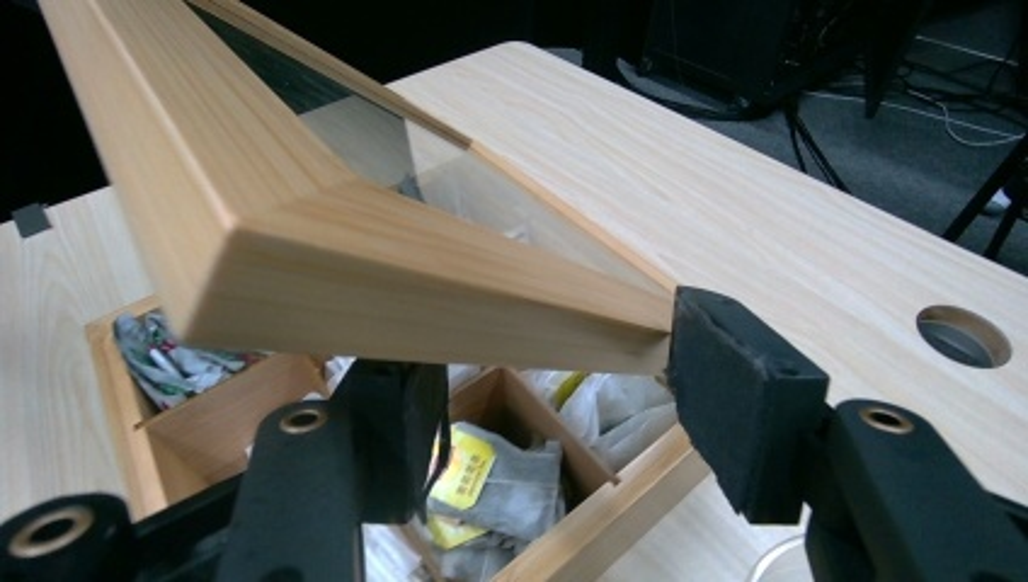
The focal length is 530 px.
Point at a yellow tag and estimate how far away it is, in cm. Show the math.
Position in the image: (459, 486)
Endpoints: (448, 504), (477, 437)
Size in the image = sqrt((477 - 448)**2 + (504 - 437)**2) = 73 px
Real size ~ 2.8 cm
Distance from the camera = focal length * real size / size in the image = 530 * 2.8 / 73 = 20.3 cm
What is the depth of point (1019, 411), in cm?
29.1
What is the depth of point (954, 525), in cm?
4.9
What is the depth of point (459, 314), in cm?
6.5
